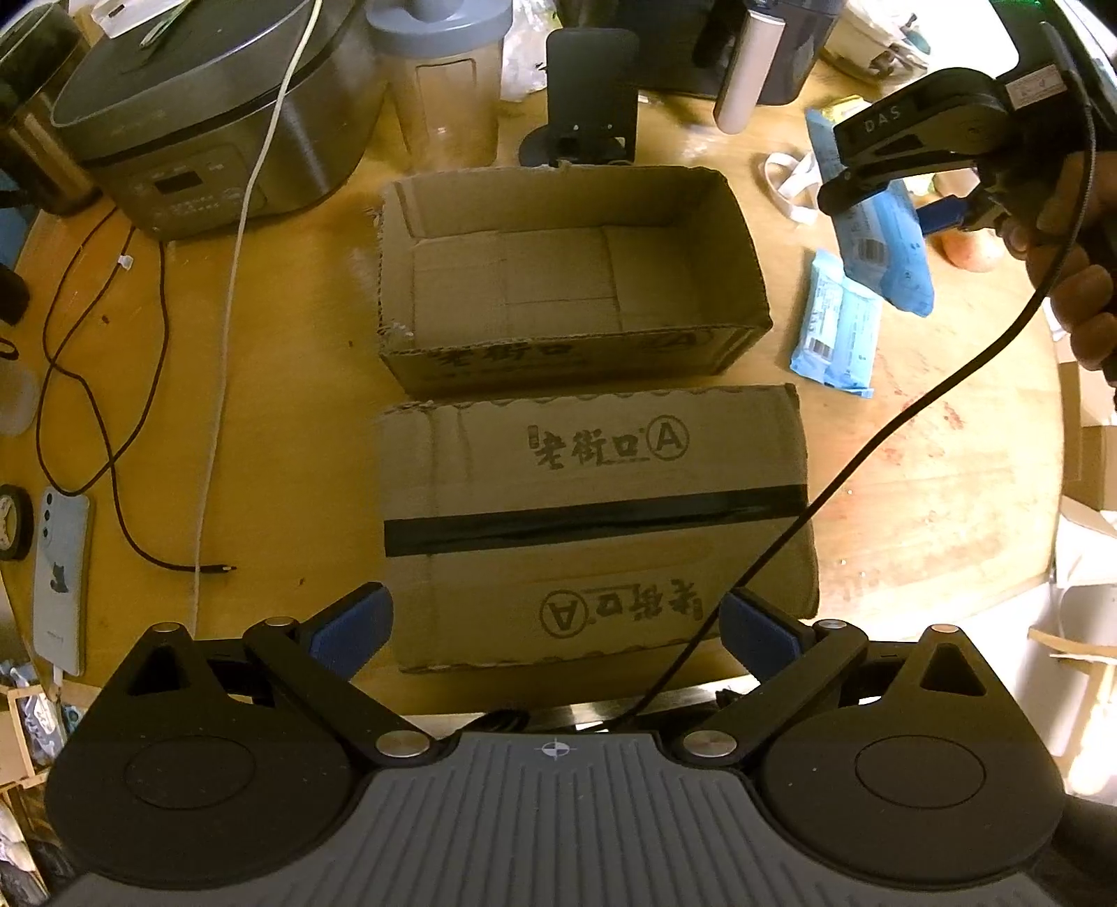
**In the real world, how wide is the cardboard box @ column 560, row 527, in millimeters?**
~127 millimeters

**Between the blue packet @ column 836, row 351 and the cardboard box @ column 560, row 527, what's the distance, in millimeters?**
~270 millimeters

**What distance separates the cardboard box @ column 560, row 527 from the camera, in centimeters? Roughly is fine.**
~25 centimeters

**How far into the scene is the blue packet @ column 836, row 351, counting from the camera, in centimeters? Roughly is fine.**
~35 centimeters

